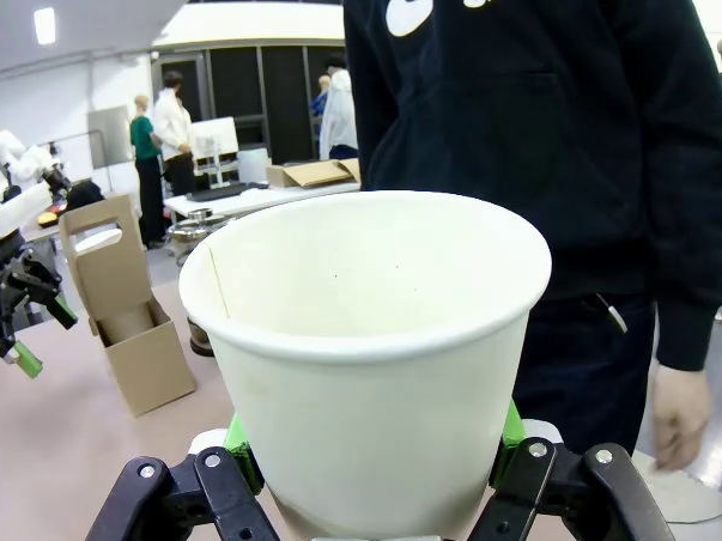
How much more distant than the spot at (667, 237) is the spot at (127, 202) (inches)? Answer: 7.2 inches
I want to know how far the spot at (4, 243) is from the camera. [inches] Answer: 13.0 inches
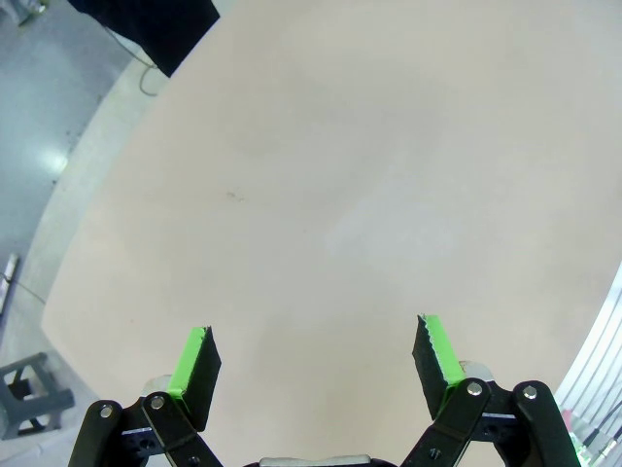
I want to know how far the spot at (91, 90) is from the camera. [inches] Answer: 58.4 inches
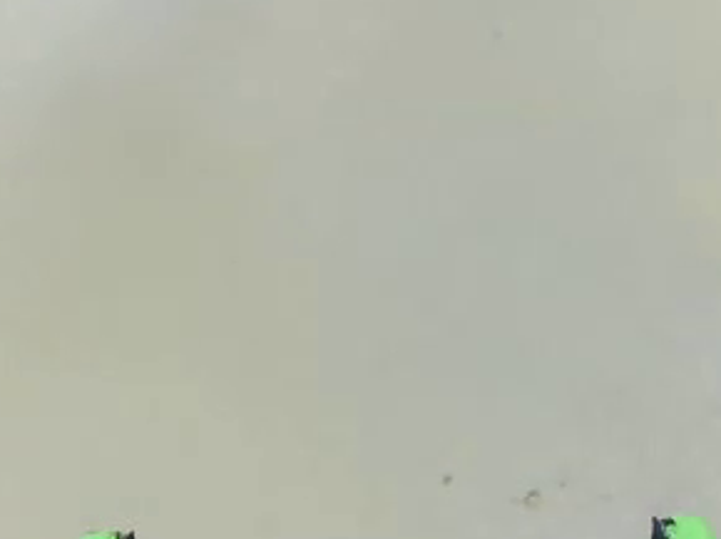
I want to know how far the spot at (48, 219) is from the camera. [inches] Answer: 16.1 inches
